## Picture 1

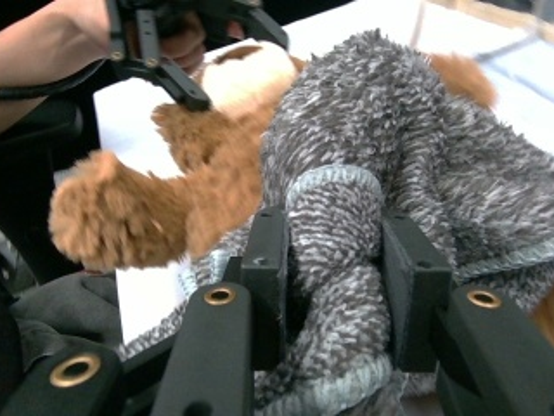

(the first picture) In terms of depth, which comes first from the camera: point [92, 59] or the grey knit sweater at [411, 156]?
the grey knit sweater at [411, 156]

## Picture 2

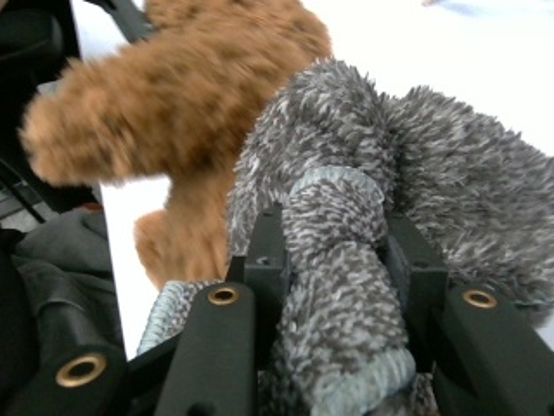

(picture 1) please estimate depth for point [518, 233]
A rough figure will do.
10 centimetres

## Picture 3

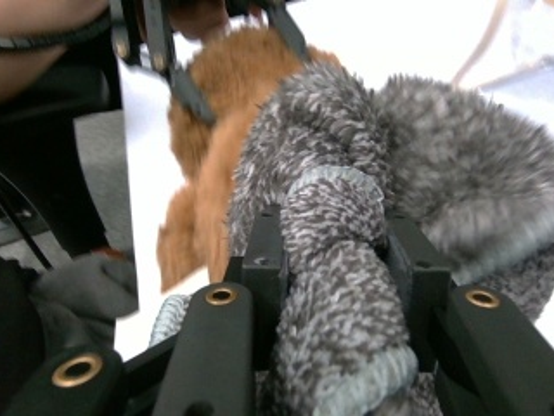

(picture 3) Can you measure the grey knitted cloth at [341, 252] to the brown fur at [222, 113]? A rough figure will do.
16 centimetres

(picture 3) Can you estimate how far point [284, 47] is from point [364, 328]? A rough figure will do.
20 centimetres

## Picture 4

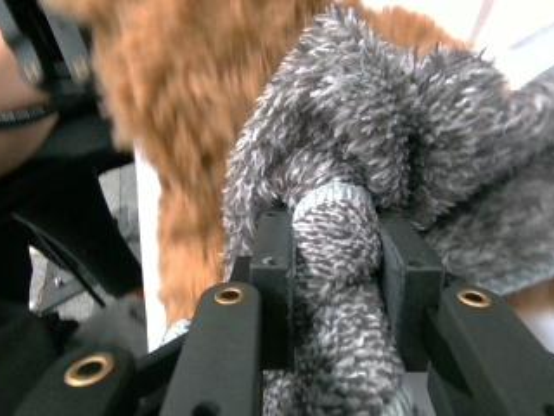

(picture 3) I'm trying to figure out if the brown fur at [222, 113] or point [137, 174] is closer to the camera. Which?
the brown fur at [222, 113]

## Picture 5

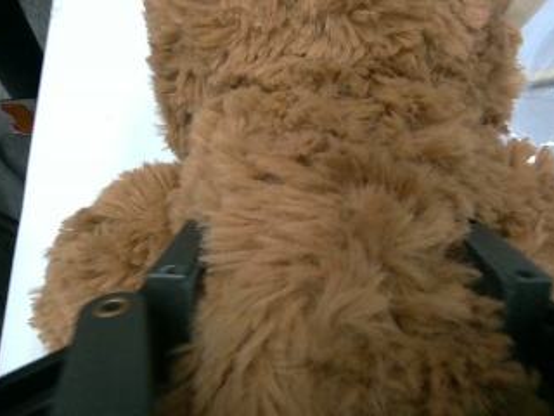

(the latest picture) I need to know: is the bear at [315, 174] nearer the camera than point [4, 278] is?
yes

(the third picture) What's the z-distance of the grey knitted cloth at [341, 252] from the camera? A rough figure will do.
8 centimetres

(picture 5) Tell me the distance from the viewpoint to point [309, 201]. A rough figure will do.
8 centimetres

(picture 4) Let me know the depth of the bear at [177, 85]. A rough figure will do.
15 centimetres

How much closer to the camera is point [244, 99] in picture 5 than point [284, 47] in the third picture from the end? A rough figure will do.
14 centimetres

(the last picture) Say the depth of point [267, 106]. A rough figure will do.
8 centimetres

